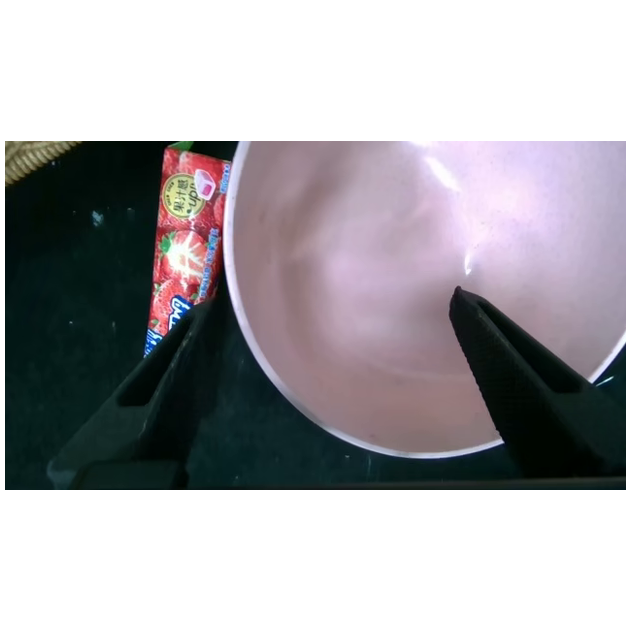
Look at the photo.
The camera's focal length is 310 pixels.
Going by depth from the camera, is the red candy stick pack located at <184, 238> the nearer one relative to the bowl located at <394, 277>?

Yep

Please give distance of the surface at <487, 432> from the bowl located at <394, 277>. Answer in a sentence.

As the crow flies, the surface at <487, 432> to the bowl located at <394, 277> is 7.7 cm.

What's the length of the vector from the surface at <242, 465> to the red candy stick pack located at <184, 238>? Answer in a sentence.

A straight line from the surface at <242, 465> to the red candy stick pack located at <184, 238> would be 12.8 cm long.

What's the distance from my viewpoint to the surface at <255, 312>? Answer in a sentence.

Measured from the camera, the surface at <255, 312> is 10.3 cm away.

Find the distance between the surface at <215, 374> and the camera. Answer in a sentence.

The distance from the camera to the surface at <215, 374> is 16.5 cm.

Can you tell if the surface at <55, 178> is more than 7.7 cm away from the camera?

Yep

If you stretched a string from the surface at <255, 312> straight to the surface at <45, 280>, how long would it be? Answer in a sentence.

Going straight from the surface at <255, 312> to the surface at <45, 280> covers 11.4 cm.

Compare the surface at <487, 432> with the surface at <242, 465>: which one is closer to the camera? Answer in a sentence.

The surface at <487, 432> and the surface at <242, 465> differ in depth, and the closer of them is the surface at <487, 432>.

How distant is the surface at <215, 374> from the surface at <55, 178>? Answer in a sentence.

The distance of the surface at <55, 178> from the surface at <215, 374> is about 11.4 cm.

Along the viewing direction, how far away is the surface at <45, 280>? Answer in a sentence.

Looking through the camera, the surface at <45, 280> is about 14.4 cm away.

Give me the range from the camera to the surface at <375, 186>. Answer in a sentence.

The surface at <375, 186> lies at roughly 14.5 cm from the camera.

